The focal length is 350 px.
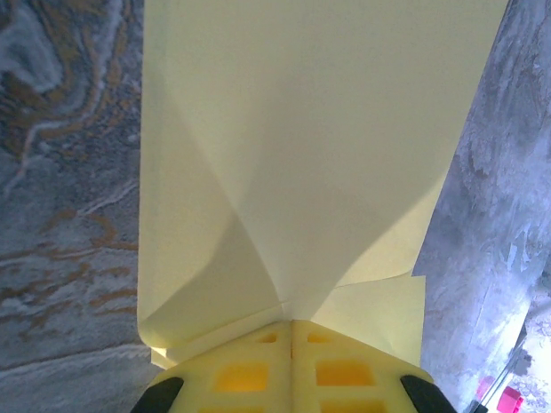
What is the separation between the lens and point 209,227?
66 mm

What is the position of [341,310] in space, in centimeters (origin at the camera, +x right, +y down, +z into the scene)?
(2.1, 3.2, 10.8)

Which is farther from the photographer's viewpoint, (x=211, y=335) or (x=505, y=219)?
(x=505, y=219)

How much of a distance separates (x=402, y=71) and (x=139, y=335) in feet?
0.29

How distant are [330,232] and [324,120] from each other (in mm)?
30

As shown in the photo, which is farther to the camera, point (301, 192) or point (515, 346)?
point (515, 346)

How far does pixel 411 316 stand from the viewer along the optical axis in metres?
0.15

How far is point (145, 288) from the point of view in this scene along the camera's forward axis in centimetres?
6.1

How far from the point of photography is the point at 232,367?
0.232ft

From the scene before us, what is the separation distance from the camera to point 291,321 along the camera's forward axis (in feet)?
0.29

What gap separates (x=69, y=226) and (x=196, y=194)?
2.0 cm

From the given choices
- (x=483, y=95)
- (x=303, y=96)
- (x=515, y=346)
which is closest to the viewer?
(x=303, y=96)

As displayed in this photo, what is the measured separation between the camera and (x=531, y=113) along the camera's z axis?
0.20m

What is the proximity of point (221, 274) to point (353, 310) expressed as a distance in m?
0.06

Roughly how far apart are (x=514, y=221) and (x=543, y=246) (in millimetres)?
197

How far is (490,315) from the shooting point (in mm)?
287

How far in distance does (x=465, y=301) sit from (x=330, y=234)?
6.69 inches

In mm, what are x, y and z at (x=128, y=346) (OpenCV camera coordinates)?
(-26, 25, 62)

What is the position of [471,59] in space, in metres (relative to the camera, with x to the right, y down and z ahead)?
(0.070, -0.052, 0.122)

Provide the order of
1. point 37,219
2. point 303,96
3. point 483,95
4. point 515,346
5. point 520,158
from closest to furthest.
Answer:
point 37,219
point 303,96
point 483,95
point 520,158
point 515,346

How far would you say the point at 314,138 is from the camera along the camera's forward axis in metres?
0.08

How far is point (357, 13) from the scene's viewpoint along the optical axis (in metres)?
0.07

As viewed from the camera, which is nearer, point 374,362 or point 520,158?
point 374,362
